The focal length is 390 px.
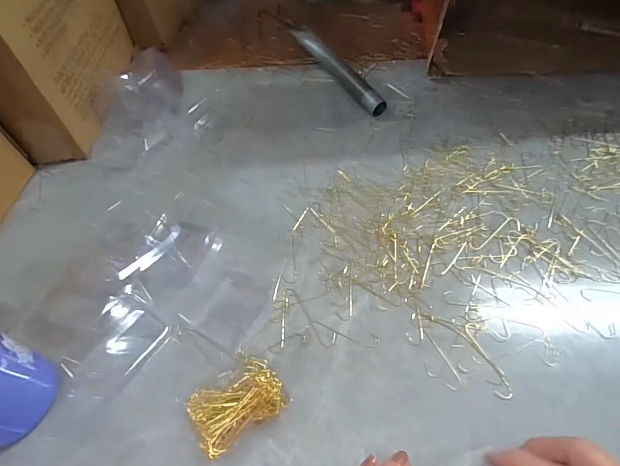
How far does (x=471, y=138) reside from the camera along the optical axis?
1.567 feet

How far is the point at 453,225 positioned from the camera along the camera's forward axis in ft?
1.320

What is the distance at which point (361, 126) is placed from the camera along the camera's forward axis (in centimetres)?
50.8

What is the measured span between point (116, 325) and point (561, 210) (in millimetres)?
461

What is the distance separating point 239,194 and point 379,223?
0.526 feet

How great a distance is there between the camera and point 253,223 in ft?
1.380

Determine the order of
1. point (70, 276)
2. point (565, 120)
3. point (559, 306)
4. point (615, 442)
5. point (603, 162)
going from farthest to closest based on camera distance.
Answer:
point (565, 120), point (603, 162), point (70, 276), point (559, 306), point (615, 442)

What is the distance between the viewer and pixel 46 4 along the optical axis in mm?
449

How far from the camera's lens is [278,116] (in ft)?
1.760

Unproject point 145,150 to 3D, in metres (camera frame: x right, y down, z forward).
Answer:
(-0.215, -0.108, 0.510)

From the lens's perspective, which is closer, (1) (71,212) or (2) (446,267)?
(2) (446,267)

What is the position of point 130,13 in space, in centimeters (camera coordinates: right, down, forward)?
(-28.6, -34.9, 62.0)

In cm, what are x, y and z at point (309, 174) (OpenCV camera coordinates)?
(-0.1, -7.0, 46.4)

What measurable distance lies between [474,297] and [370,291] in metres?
0.093

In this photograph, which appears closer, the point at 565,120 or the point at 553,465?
the point at 553,465

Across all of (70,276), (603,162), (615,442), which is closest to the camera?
(615,442)

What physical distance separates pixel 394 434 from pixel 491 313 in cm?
13.6

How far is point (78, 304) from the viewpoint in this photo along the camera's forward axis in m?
0.386

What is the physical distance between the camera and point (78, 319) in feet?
1.241

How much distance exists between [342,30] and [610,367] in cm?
62.4

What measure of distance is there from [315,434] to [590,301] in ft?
0.876

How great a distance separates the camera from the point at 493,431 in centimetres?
29.0

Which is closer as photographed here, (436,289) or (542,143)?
(436,289)
